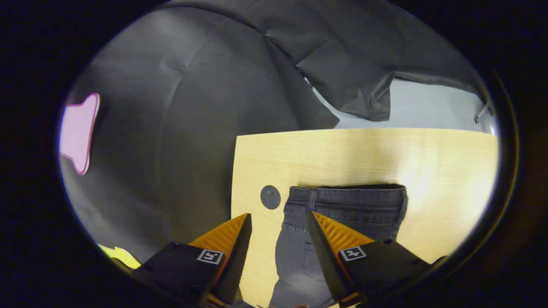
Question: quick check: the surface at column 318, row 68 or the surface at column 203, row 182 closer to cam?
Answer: the surface at column 203, row 182

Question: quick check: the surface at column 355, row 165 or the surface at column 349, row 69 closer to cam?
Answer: the surface at column 355, row 165

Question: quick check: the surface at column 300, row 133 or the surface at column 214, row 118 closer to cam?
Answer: the surface at column 300, row 133

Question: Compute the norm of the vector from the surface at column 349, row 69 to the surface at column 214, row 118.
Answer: 30.1 inches

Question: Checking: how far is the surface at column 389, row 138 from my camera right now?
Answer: 6.4 inches

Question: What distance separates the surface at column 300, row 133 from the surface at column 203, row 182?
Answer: 9.4 inches

